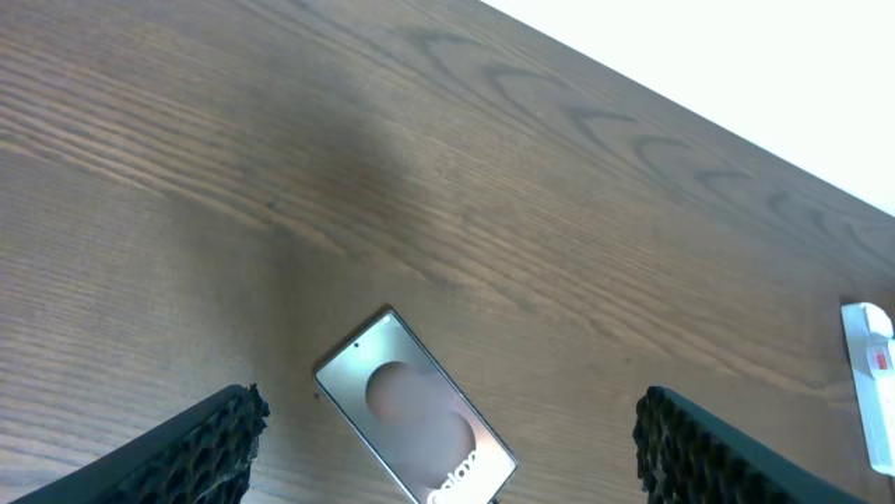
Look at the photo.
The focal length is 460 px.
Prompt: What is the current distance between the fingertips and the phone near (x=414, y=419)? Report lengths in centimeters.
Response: 27.0 centimeters.

